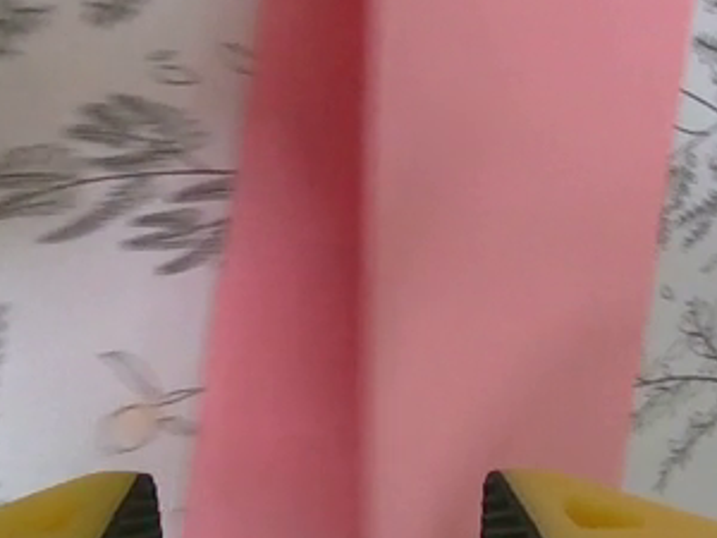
(1) How far is pixel column 529, row 254 from where the picture was taken? Roughly is fine.
Solution: About 0.19 m.
(2) How far is the folded sheet at column 488, row 72 from where the picture was taken? Roughly is fine.
Solution: About 0.16 m.
(3) How far is pixel column 526, row 70 from where the picture was taken? Roughly is fine.
Solution: About 0.17 m.
(4) How far is pixel column 534, row 340 from where the picture was taken? Roughly is fine.
Solution: About 0.20 m.
(5) How far is pixel column 538, row 257 from where the picture was taken? Roughly is fine.
Solution: About 0.19 m.
(6) How far is pixel column 711, row 319 from where the picture was taken? Roughly is fine.
Solution: About 0.24 m.
(7) From this vantage point, how far off is pixel column 63, row 63? Roughly is fine.
Solution: About 0.12 m.
